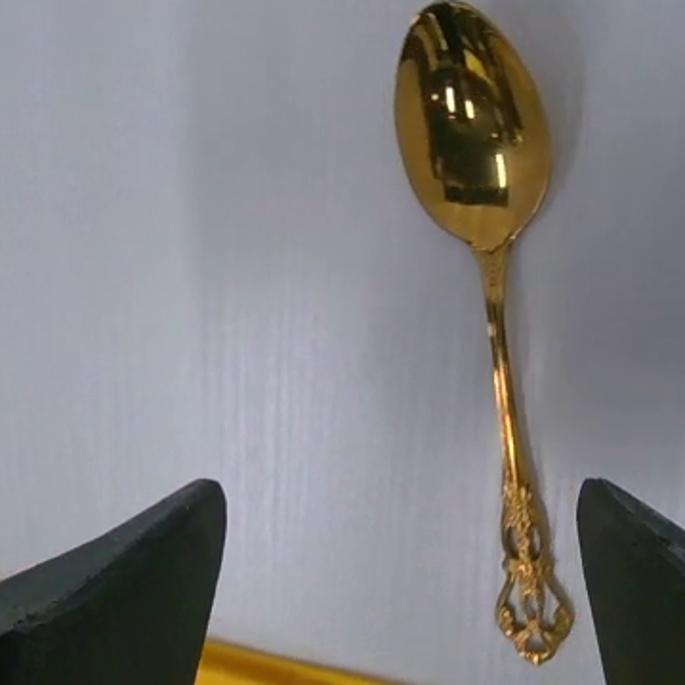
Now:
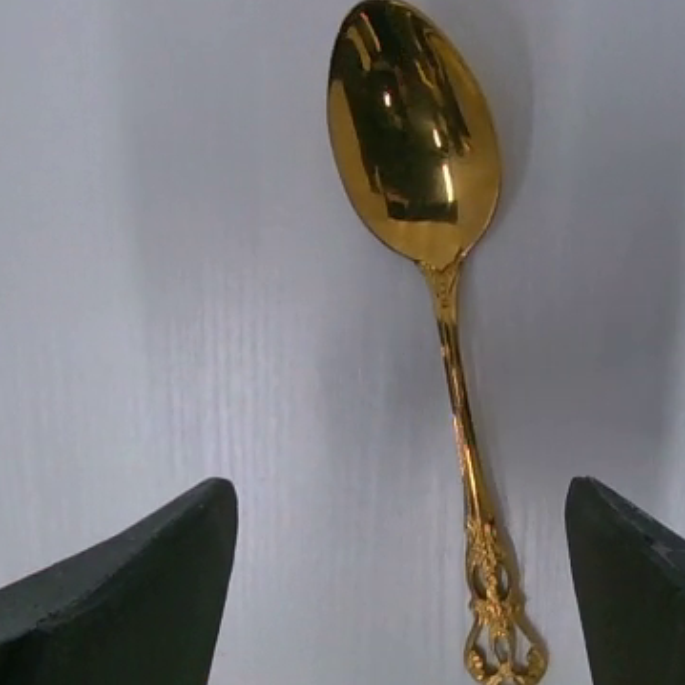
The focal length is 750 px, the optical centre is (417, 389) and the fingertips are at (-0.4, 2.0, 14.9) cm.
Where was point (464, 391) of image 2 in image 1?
[507, 365]
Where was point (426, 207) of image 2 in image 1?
[479, 191]
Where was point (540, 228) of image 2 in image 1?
[585, 215]
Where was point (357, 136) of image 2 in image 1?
[426, 125]
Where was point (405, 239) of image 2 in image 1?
[459, 221]
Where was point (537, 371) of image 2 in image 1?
[575, 348]
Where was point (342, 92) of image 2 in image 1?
[410, 85]
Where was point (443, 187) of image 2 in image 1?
[496, 174]
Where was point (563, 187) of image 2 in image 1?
[607, 178]
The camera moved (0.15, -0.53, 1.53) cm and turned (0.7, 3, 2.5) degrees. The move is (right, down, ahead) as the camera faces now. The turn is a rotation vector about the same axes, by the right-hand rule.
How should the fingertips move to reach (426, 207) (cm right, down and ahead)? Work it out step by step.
Match in image 1: (479, 191)
Lens distortion: small
Corrected for the turn = (479, 191) rotated by (-0.7, -3, -2.5) degrees = (431, 200)
Shift in y = 200 - 207 = -7 px, too small to triangulate
Depth by eye: about 15.1 cm
Right of the camera = (x - centre x) * depth / focal length = (426 - 417) * 15.1 / 750 = 0.2 cm
Down from the camera = (y - centre y) * depth / focal length = (207 - 389) * 15.1 / 750 = -3.7 cm
Offset = (right, down, depth) - fingertips = (0.2, -3.7, 15.1) - (-0.4, 2.0, 14.9) = (0.6, -5.7, 0.2) cm
If I closed now, would that point be between the fingertips? no
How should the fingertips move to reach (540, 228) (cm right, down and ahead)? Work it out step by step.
Match in image 1: (585, 215)
Lens distortion: small
Corrected for the turn = (585, 215) rotated by (-0.7, -3, -2.5) degrees = (536, 220)
Shift in y = 220 - 228 = -8 px, too small to triangulate
Depth by eye: about 15.9 cm
Right of the camera = (x - centre x) * depth / focal length = (540 - 417) * 15.9 / 750 = 2.6 cm
Down from the camera = (y - centre y) * depth / focal length = (228 - 389) * 15.9 / 750 = -3.4 cm
Offset = (right, down, depth) - fingertips = (2.6, -3.4, 15.9) - (-0.4, 2.0, 14.9) = (3.0, -5.4, 1.0) cm
If I closed now, would that point be between the fingertips? no
